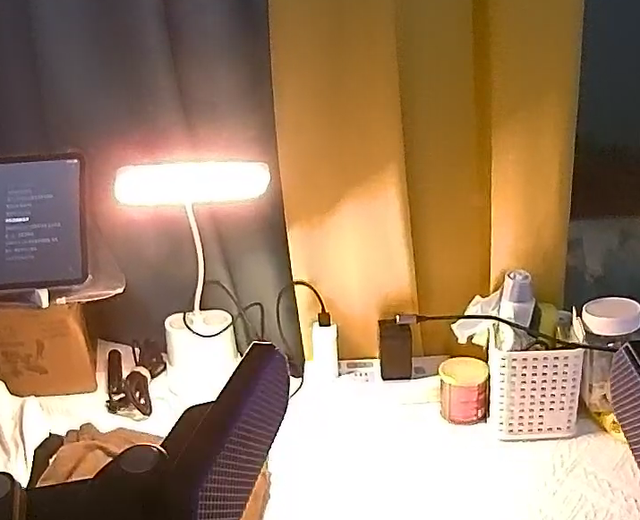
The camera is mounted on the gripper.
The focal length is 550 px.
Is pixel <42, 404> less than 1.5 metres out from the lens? yes
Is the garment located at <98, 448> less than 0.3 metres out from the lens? no
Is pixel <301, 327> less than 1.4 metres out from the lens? yes
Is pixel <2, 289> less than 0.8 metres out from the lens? yes
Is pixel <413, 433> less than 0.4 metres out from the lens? no
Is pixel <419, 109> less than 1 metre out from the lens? yes
